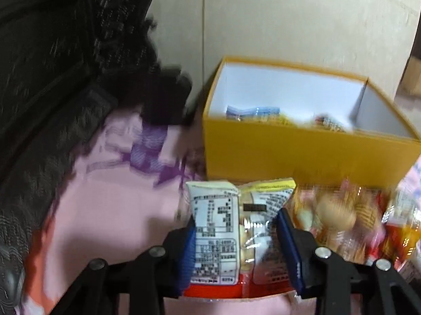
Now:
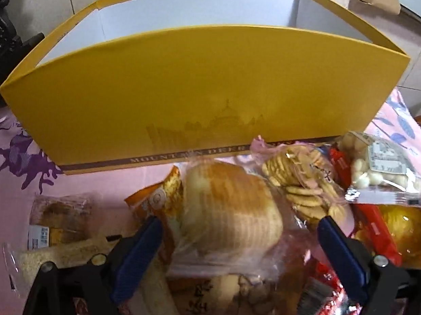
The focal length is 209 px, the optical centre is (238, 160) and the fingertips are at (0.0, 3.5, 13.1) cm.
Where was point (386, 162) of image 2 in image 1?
[405, 204]
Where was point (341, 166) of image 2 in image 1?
[381, 203]
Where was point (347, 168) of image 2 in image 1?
[384, 204]
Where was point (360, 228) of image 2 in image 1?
[388, 235]
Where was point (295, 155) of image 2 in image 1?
[361, 191]
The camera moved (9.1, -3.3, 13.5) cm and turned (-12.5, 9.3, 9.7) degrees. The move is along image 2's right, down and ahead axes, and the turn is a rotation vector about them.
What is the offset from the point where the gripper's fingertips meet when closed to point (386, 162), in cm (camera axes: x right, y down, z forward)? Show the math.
Match in image 1: (405, 204)
Lens distortion: too large to triangulate
Depth ≈ 12.4 cm
Right of the camera ≈ 10.7 cm
Down from the camera ≈ 0.1 cm
Offset = (right, down, depth) - fingertips = (10.7, 0.1, 12.4) - (0.0, 3.5, 13.1) = (10.7, -3.4, -0.7) cm
Between the fingers? no
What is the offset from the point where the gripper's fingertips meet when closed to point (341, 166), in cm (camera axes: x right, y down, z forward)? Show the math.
Match in image 1: (381, 203)
Lens distortion: too large to triangulate
Depth ≈ 14.9 cm
Right of the camera ≈ 8.0 cm
Down from the camera ≈ 0.5 cm
Offset = (right, down, depth) - fingertips = (8.0, 0.5, 14.9) - (0.0, 3.5, 13.1) = (8.0, -3.0, 1.8) cm
Between the fingers? no
